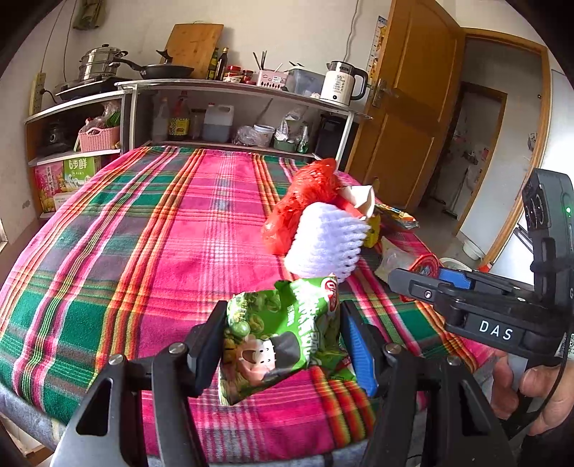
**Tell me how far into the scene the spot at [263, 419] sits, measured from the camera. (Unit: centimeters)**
9.3 cm

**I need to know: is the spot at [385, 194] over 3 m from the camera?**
no

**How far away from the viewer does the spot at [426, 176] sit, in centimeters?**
135.0 cm

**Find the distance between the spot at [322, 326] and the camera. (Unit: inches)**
3.7 in

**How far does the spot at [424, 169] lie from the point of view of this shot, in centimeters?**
130.2 cm

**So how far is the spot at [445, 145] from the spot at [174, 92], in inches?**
124.5 in

